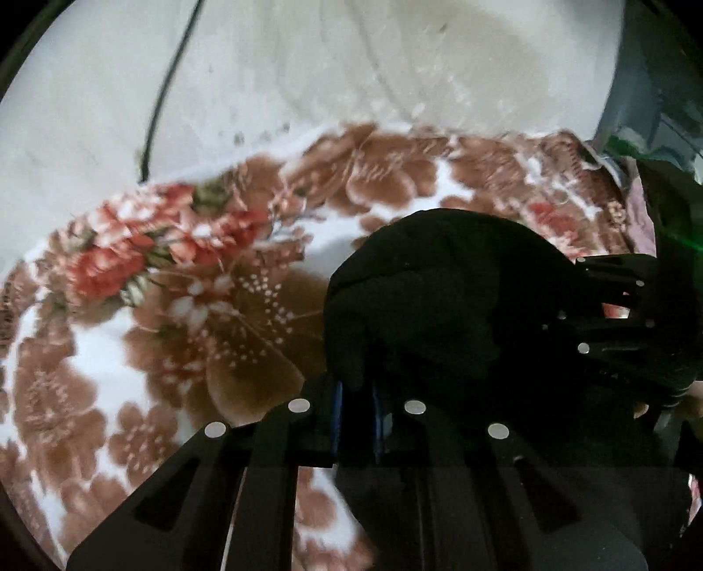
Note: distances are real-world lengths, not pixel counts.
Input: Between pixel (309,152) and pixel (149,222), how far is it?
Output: Approximately 219 millimetres.
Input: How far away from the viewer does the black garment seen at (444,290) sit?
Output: Approximately 128 millimetres.
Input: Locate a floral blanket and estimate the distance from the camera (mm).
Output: (185,308), 207 millimetres
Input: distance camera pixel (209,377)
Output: Approximately 188 millimetres.
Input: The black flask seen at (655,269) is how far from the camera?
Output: Black flask not found.
